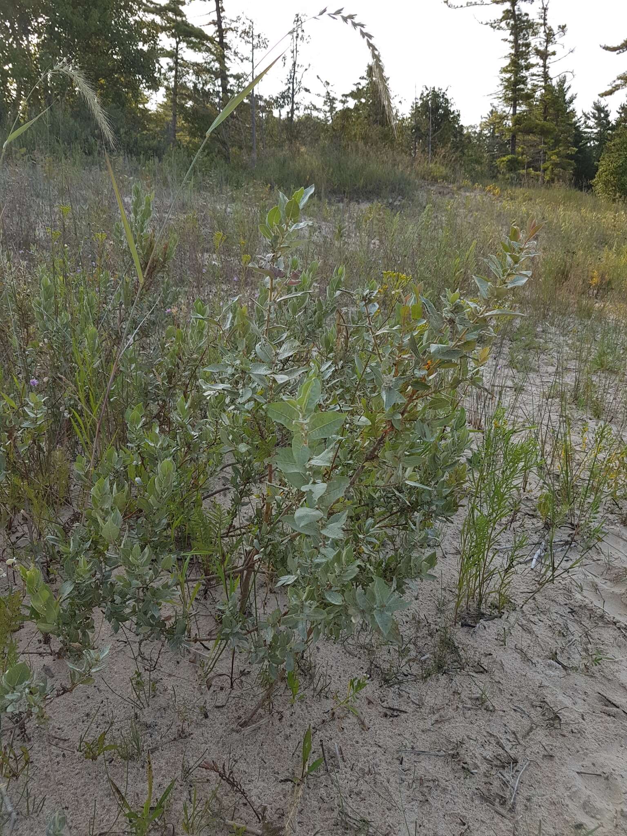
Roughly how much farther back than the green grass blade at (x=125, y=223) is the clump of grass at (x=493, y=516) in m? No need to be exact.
With the green grass blade at (x=125, y=223) set to zero depth, the clump of grass at (x=493, y=516) sits at 0.33 m.
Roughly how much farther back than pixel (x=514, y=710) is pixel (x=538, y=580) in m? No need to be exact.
With pixel (x=514, y=710) set to zero depth, pixel (x=538, y=580) sits at 0.25 m.
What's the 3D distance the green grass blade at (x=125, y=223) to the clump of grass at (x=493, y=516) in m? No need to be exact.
Measured in 3D, the distance from the green grass blade at (x=125, y=223) to the clump of grass at (x=493, y=516) is 0.82 m.
